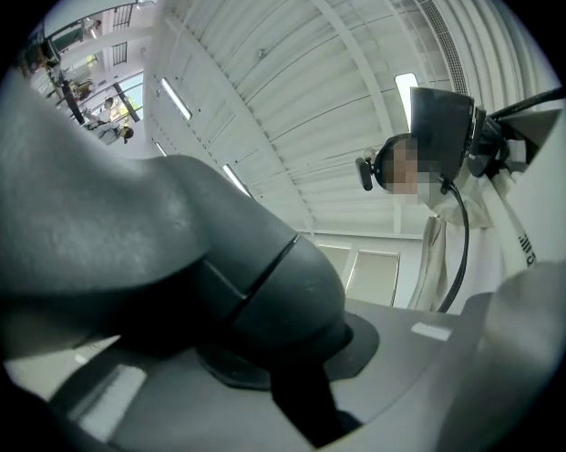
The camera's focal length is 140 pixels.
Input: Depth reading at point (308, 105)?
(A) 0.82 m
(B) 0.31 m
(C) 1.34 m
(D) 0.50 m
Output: C
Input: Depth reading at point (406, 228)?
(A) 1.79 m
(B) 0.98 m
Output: A
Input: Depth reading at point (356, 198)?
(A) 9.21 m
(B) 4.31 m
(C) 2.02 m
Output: C
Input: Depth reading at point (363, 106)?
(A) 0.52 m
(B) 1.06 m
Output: B
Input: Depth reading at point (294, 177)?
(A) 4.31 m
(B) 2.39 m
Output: B
